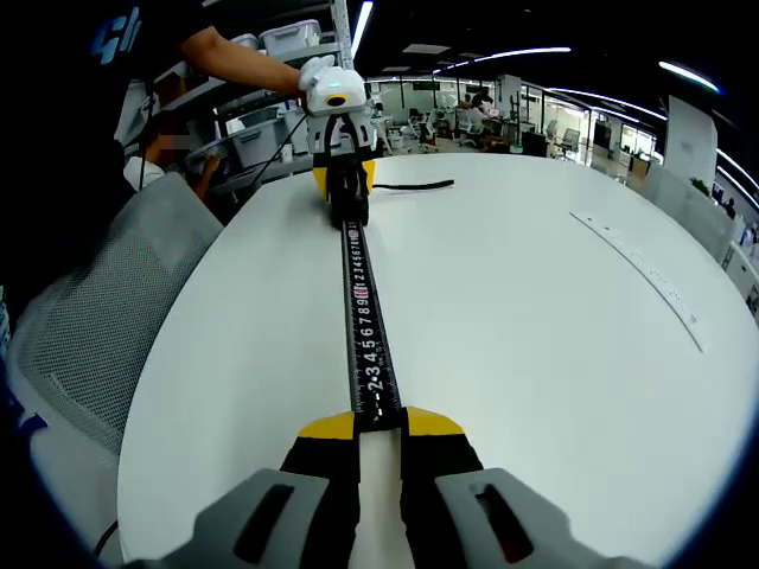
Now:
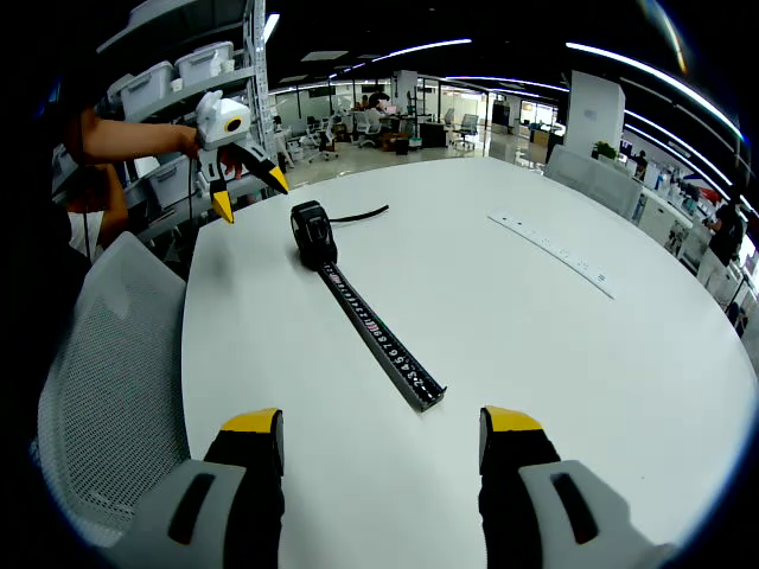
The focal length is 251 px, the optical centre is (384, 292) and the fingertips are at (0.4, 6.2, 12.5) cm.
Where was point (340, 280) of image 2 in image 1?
[358, 237]
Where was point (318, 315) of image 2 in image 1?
[323, 276]
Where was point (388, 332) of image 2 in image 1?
[376, 305]
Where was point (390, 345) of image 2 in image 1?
[369, 322]
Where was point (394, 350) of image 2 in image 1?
[370, 329]
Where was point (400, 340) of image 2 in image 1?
[385, 319]
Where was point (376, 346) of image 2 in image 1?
[350, 316]
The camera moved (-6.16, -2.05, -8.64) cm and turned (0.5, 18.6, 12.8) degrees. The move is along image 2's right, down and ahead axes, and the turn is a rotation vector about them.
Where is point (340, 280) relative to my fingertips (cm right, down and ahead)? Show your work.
In image 1: (358, 237)
Lens distortion: small
Without the rotation = (358, 237) rotated by (-0.5, -18.6, -12.8) degrees = (257, 251)
Shift in x = 257 − 340 = -83 px
Pixels from centre = 257 − 384 = -127 px
Depth = (focal length × move right − pixels from centre × move ahead) ÷ shift = (251 × (-6.16) − (-127) × (-8.64)) ÷ (-83) = (-1546.16 − 1097.28) ÷ (-83) = -2643.44 ÷ (-83) = 31.8 cm
Right of the camera = (x − centre x) × depth ÷ focal length = (340 − 384) × 31.8 ÷ 251 = -5.6 cm
Down from the camera = (y − centre y) × depth ÷ focal length = (280 − 292) × 31.8 ÷ 251 = -1.5 cm
From the fingertips = (right, down, depth) − fingertips = (-5.6, -1.5, 31.8) − (0.4, 6.2, 12.5) = (-6.0, -7.7, 19.3) cm
Would the fingertips close on that exact spot? no
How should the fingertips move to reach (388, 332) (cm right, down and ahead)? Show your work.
In image 1: (376, 305)
Lens distortion: small
Without the rotation = (376, 305) rotated by (-0.5, -18.6, -12.8) degrees = (295, 319)
Shift in x = 295 − 388 = -93 px
Pixels from centre = 295 − 384 = -89 px
Depth = (focal length × move right − pixels from centre × move ahead) ÷ shift = (251 × (-6.16) − (-89) × (-8.64)) ÷ (-93) = (-1546.16 − 768.96) ÷ (-93) = -2315.12 ÷ (-93) = 24.9 cm
Right of the camera = (x − centre x) × depth ÷ focal length = (388 − 384) × 24.9 ÷ 251 = 0.4 cm
Down from the camera = (y − centre y) × depth ÷ focal length = (332 − 292) × 24.9 ÷ 251 = 4.0 cm
From the fingertips = (right, down, depth) − fingertips = (0.4, 4.0, 24.9) − (0.4, 6.2, 12.5) = (0.0, -2.2, 12.4) cm
Would the fingertips close on that exact spot? no
